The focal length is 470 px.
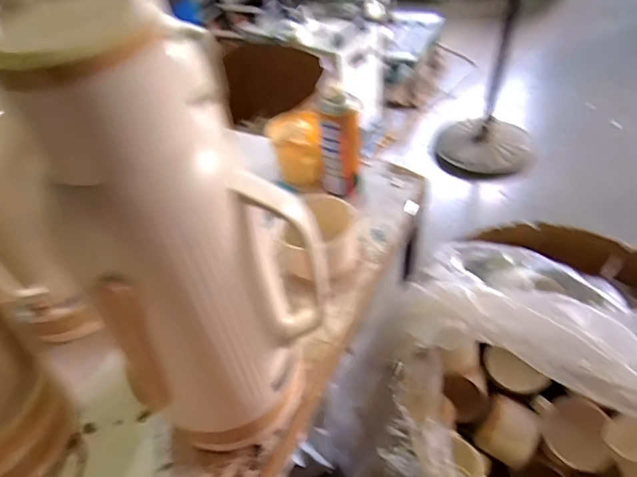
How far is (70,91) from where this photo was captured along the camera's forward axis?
0.26m

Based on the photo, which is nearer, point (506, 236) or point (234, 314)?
point (234, 314)

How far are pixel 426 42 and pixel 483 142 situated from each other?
0.97 metres

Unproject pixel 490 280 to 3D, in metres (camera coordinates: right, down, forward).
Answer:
(0.300, 0.074, 0.825)

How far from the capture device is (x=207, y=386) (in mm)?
417

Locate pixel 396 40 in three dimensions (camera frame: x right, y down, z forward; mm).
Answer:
(441, -1112, 2656)

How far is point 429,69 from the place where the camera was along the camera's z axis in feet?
8.61

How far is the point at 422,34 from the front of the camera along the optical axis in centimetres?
255.5

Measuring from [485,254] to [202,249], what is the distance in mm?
664

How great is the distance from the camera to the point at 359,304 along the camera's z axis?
0.64 metres

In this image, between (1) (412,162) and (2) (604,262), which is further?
(1) (412,162)

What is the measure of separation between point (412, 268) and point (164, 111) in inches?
25.32

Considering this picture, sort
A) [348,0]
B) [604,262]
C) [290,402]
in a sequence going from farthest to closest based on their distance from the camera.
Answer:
[348,0] → [604,262] → [290,402]

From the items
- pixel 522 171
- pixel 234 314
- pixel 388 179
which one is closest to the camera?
pixel 234 314

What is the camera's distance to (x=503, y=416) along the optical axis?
801mm

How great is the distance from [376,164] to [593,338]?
0.43m

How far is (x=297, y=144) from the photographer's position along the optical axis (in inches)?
29.10

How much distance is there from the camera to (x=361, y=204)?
0.78 m

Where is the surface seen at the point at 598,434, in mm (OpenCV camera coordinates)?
(459, 322, 774)

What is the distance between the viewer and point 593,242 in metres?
0.87

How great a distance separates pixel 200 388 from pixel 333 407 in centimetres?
54.5

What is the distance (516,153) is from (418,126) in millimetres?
611

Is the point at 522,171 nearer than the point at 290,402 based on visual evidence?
No
